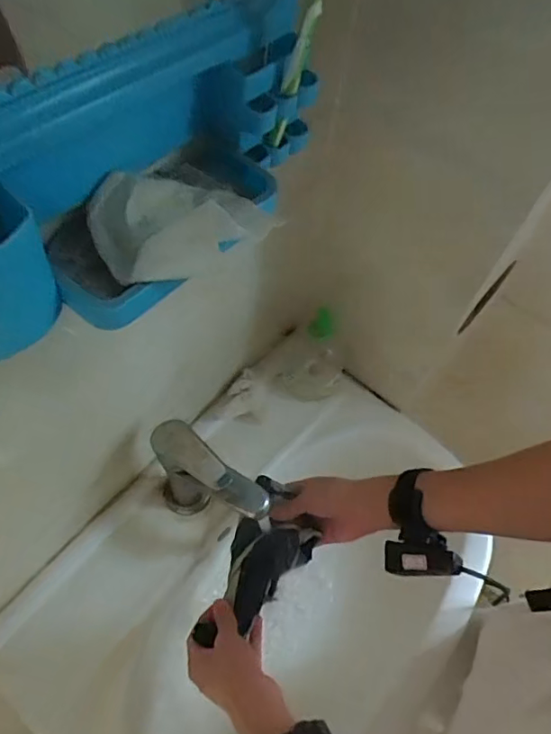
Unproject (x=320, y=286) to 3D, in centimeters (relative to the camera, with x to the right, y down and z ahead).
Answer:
(6.6, -11.6, 77.7)

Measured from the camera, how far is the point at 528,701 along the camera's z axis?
1.260 ft

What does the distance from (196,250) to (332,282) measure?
487 mm

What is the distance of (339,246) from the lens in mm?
705

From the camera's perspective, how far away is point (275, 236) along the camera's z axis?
0.690 meters

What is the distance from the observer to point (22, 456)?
0.668 metres

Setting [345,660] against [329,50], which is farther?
[345,660]

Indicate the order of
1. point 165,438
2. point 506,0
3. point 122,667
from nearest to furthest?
point 506,0 → point 165,438 → point 122,667

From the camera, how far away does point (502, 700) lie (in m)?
0.419

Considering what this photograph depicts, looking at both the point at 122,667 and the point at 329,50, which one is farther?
the point at 122,667

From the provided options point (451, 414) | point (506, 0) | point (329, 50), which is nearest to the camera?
point (506, 0)

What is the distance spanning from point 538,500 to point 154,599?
442 millimetres

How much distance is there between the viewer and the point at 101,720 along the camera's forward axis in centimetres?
56.9

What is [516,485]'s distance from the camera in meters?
0.446

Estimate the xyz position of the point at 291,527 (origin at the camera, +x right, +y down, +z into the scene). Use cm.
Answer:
(1.8, 18.7, 62.7)

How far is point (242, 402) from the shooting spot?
73.2cm

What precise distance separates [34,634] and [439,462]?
21.53 inches

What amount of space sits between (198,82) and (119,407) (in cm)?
43.9

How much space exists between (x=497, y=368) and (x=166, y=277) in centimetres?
74.5

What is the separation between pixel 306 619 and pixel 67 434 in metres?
0.421

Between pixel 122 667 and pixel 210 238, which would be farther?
pixel 122 667

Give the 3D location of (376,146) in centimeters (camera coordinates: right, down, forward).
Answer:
(10.1, -22.1, 53.9)

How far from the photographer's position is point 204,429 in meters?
0.733
